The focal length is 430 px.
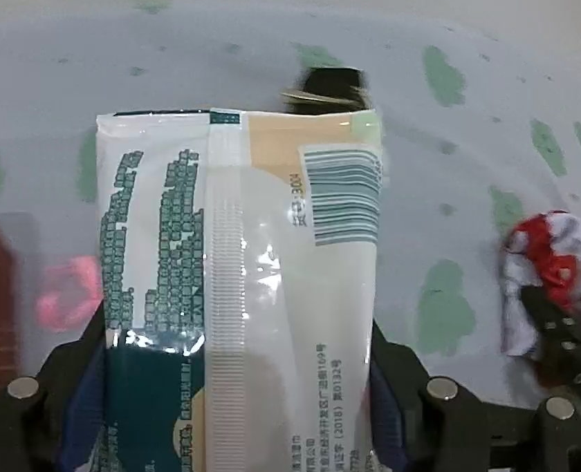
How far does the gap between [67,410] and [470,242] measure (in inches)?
10.84

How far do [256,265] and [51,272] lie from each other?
0.162 meters

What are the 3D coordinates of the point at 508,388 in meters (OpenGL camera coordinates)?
(0.145, -0.102, -0.242)

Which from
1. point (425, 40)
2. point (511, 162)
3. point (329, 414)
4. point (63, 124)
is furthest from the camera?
point (425, 40)

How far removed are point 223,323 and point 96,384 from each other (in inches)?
1.38

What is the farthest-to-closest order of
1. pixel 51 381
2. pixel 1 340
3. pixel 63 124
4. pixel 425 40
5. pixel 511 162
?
pixel 425 40, pixel 511 162, pixel 63 124, pixel 1 340, pixel 51 381

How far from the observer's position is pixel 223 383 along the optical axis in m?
0.100

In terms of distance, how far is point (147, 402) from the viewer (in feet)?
0.313

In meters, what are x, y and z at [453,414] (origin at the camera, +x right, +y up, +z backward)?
(0.035, -0.038, -0.079)

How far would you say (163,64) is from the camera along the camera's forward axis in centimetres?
29.3

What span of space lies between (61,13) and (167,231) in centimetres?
30.7

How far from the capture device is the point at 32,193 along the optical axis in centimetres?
22.9

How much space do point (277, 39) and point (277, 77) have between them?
0.147 ft

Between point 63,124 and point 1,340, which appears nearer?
point 1,340

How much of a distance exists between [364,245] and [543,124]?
14.67 inches

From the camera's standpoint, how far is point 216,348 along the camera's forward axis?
4.03 inches

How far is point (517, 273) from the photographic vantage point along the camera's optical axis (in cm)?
27.3

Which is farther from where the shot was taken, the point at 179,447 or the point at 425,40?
the point at 425,40

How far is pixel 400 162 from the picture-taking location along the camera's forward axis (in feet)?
0.988

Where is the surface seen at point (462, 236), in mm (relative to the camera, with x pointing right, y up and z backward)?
(123, -2, -287)

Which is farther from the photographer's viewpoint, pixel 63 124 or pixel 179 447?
pixel 63 124

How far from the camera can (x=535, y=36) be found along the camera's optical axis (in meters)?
0.413

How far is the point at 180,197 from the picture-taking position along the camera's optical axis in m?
0.113
